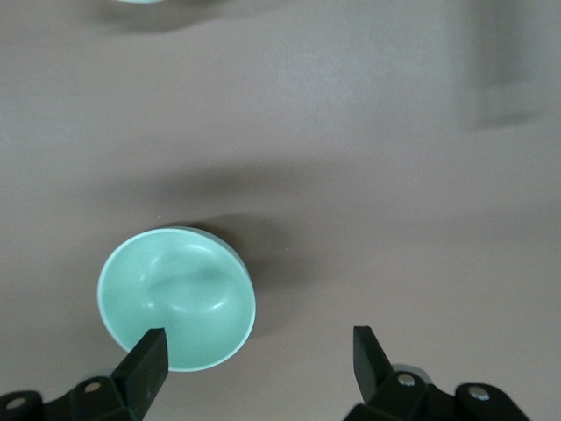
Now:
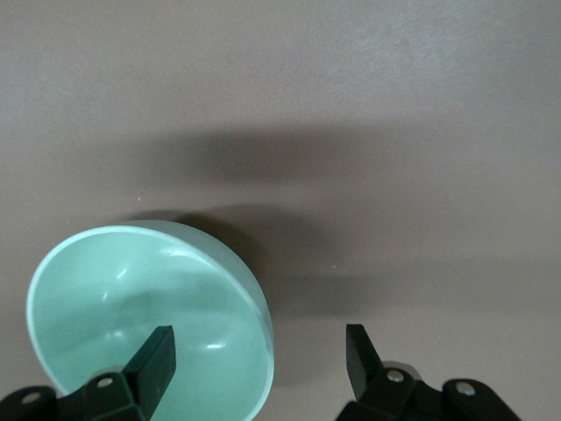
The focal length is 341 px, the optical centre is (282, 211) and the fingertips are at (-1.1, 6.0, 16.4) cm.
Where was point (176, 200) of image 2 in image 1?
[183, 215]
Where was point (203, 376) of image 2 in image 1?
[205, 327]
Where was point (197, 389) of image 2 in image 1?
[201, 336]
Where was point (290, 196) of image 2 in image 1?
[256, 207]
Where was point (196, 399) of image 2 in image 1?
[203, 341]
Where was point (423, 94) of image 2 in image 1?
[327, 143]
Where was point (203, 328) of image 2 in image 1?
[205, 297]
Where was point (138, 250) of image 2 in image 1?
[162, 248]
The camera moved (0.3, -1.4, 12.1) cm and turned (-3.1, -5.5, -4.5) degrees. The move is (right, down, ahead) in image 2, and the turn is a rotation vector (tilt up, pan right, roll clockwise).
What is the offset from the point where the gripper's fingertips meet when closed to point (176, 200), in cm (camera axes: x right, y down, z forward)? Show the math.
Match in image 1: (183, 215)
Lens distortion: small
With the camera's turn undone = (183, 215) rotated by (3.1, 5.5, 4.5) degrees = (218, 190)
Shift in x = 218 - 176 = 42 px
Pixels from centre = 218 - 282 = -64 px
Depth = (focal length * move right - pixels from centre * move ahead) / shift = (341 * 0.3 - (-64) * 12.1) / 42 = (102.3 - (-774.4)) / 42 = 876.7 / 42 = 20.9 cm
Right of the camera = (x - centre x) * depth / focal length = (176 - 282) * 20.9 / 341 = -6.5 cm
Down from the camera = (y - centre y) * depth / focal length = (200 - 211) * 20.9 / 341 = -0.7 cm
From the fingertips = (right, down, depth) - fingertips = (-6.5, -0.7, 20.9) - (-1.1, 6.0, 16.4) = (-5.4, -6.7, 4.5) cm
Between the fingers? no
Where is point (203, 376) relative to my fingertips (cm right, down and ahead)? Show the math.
Match in image 1: (205, 327)
Lens distortion: small
With the camera's turn undone = (205, 327) rotated by (3.1, 5.5, 4.5) degrees = (232, 300)
Shift in y = 300 - 376 = -76 px
Pixels from centre = 300 - 211 = 89 px
Depth = (focal length * move down - pixels from centre * move ahead) / shift = (341 * (-1.4) - 89 * 12.1) / (-76) = (-477.4 - 1076.9) / (-76) = -1554.3 / (-76) = 20.5 cm
Right of the camera = (x - centre x) * depth / focal length = (203 - 282) * 20.5 / 341 = -4.7 cm
Down from the camera = (y - centre y) * depth / focal length = (376 - 211) * 20.5 / 341 = 9.9 cm
From the fingertips = (right, down, depth) - fingertips = (-4.7, 9.9, 20.5) - (-1.1, 6.0, 16.4) = (-3.6, 3.9, 4.1) cm
Between the fingers? no
